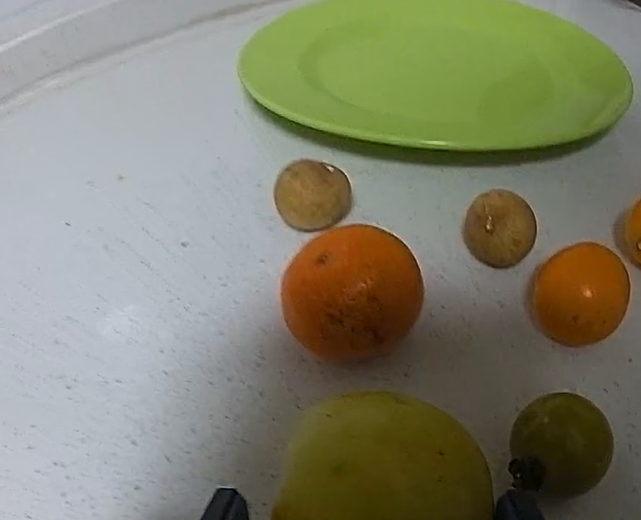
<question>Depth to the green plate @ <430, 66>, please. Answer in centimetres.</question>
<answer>30.8 centimetres</answer>
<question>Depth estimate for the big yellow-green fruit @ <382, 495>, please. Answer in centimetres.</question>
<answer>9.5 centimetres</answer>
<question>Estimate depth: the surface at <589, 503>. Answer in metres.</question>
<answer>0.129 metres</answer>
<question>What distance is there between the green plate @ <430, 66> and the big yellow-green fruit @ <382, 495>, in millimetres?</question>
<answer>271 millimetres</answer>
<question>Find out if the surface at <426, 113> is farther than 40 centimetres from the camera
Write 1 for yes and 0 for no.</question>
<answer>0</answer>
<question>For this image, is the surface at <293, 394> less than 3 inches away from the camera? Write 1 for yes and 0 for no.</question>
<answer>0</answer>
